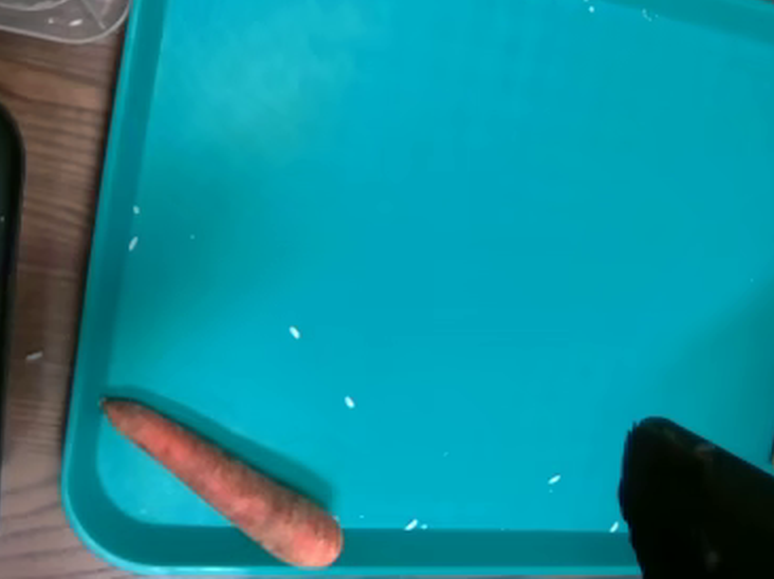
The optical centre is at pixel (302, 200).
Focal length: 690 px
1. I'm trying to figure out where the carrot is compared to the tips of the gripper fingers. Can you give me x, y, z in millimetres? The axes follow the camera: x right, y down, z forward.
(-9, 103, 202)
